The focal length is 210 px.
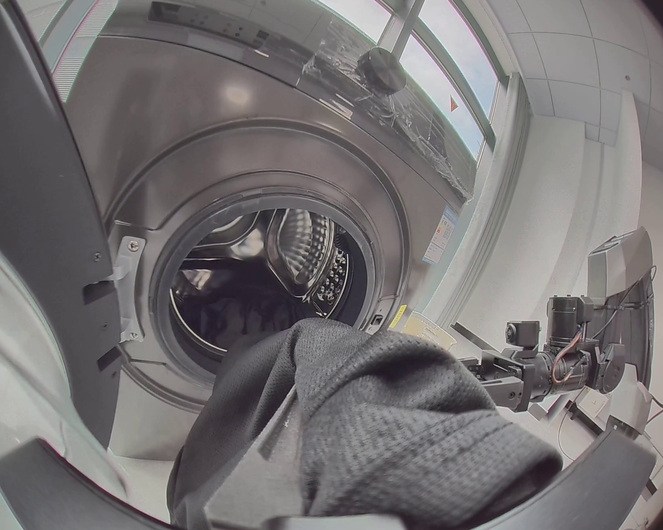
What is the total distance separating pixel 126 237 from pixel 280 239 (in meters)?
0.383

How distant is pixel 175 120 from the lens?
0.128 m

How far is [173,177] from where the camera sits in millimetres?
151

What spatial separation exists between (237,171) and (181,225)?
0.076 metres

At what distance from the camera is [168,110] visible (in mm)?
121

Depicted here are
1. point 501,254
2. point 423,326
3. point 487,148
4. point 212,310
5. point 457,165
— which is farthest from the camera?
point 501,254

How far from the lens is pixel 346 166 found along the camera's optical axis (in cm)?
23.1

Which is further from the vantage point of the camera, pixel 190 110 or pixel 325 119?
pixel 325 119

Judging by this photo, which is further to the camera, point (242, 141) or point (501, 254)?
point (501, 254)

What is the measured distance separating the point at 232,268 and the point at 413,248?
0.411 m

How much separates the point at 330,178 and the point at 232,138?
0.113 meters

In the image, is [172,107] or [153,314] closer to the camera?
[172,107]

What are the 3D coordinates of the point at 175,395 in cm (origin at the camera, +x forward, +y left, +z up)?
(23.3, 23.7, -20.1)

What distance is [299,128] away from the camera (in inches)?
7.29

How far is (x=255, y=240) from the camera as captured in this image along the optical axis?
0.481m

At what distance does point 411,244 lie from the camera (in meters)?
0.333

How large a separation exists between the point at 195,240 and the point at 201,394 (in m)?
0.251

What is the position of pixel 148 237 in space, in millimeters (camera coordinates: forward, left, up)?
(158, 176, 29)

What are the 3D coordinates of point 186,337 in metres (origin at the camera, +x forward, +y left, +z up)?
(0.261, 0.220, -0.110)

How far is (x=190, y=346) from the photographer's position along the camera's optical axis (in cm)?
26.5

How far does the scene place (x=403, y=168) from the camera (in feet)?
0.858

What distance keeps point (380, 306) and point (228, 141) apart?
0.336m

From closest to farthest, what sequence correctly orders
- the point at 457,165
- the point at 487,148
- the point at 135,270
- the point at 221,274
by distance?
the point at 135,270 < the point at 457,165 < the point at 221,274 < the point at 487,148
